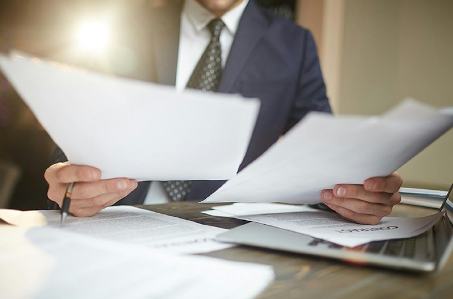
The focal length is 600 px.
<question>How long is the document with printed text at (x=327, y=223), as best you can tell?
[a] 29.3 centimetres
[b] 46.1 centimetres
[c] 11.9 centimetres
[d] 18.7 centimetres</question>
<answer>[a]</answer>
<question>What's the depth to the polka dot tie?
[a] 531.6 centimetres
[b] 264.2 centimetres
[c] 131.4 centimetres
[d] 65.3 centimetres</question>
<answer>[c]</answer>
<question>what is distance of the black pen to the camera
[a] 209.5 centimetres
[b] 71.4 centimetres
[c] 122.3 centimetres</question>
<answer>[b]</answer>
